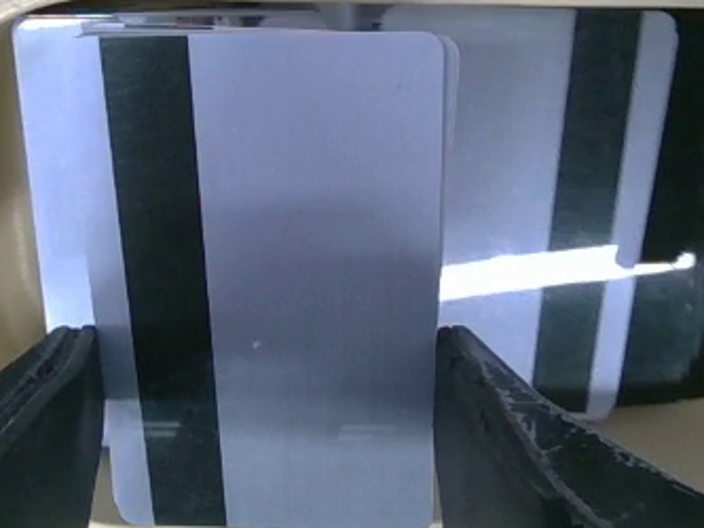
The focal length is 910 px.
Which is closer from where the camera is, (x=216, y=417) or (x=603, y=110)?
(x=216, y=417)

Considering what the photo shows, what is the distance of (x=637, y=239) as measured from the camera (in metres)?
0.184

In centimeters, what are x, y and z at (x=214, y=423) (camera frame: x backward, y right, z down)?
(-14.9, -2.2, 2.6)

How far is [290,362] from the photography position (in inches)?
5.64

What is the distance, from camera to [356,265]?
136 millimetres

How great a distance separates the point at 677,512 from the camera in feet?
0.258

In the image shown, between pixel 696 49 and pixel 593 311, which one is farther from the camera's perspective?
pixel 593 311

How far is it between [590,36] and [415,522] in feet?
0.300

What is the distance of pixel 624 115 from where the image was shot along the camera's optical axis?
172 millimetres

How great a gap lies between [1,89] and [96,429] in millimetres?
61

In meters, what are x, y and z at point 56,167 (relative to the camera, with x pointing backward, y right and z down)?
(-0.131, -0.044, -0.014)

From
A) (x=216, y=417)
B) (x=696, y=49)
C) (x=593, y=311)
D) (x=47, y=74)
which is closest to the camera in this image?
(x=47, y=74)

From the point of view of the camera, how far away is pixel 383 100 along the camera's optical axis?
125 millimetres

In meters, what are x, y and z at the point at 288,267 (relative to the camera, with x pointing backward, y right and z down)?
(-0.136, -0.010, 0.000)

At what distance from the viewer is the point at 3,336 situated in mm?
171

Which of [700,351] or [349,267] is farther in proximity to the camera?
[700,351]

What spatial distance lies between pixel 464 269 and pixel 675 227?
0.142 ft

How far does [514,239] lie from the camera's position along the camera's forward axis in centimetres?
18.2

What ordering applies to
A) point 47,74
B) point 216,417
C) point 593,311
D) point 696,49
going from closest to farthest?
1. point 47,74
2. point 216,417
3. point 696,49
4. point 593,311

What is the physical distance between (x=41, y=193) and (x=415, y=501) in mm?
78

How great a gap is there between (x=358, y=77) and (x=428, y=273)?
0.104 feet

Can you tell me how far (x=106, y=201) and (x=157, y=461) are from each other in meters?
0.046

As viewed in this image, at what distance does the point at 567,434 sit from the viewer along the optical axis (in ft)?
0.327
